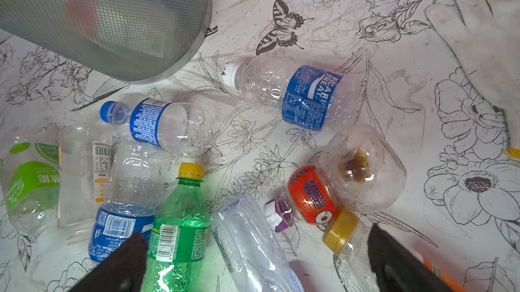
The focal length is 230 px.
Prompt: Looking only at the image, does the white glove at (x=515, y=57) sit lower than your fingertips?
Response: No.

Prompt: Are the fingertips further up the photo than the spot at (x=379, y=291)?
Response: Yes.

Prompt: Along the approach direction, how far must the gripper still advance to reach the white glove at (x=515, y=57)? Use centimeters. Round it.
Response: About 20cm.

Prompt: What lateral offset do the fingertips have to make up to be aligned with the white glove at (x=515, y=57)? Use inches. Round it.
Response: Right by 11in.

